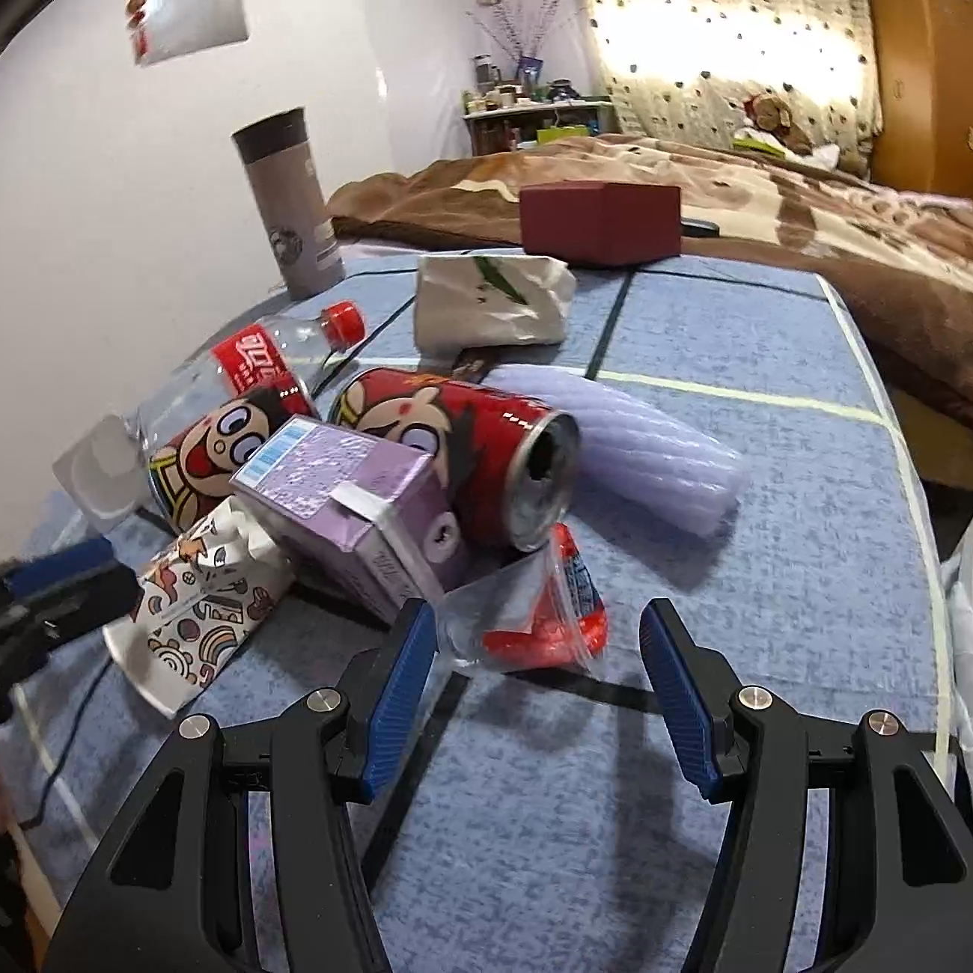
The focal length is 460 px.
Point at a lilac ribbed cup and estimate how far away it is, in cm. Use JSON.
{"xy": [634, 450], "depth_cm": 15.1}
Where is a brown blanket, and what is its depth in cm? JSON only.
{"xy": [881, 225], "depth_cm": 62.0}
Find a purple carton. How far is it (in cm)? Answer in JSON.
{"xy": [349, 502], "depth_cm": 11.4}
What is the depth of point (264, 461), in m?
0.13
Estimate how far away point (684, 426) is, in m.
0.15
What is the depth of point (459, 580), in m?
0.15
